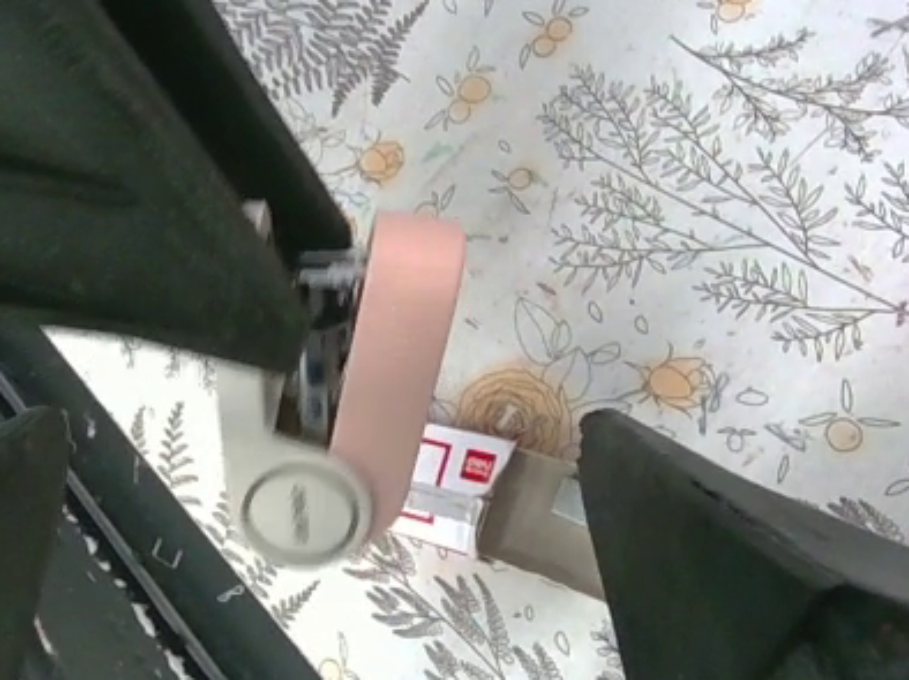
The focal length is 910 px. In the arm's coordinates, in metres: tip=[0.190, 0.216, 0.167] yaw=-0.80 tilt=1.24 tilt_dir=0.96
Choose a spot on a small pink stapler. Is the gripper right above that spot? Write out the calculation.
Small pink stapler: at (321, 443)
Where the gripper would land: (347, 437)
Offset right in the image ≈ -0.006 m
Offset up in the image ≈ -0.001 m
Image right, in the arm's axes = (cos(yaw), sin(yaw)) = (cos(-0.80), sin(-0.80)) = (0.697, -0.717)
Image up, in the arm's axes = (-sin(yaw), cos(yaw)) = (0.717, 0.697)
Move = offset right · image right + offset up · image up = -0.006 · (0.697, -0.717) + (-0.001) · (0.717, 0.697) = (-0.005, 0.004) m
Goal = tip + move = (0.190, 0.216) + (-0.005, 0.004) = (0.185, 0.220) m
Length of the move = √((-0.005)² + 0.004²) = 0.006 m
Lined up (within 0.02 m)? 0.006 < 0.02, so yes
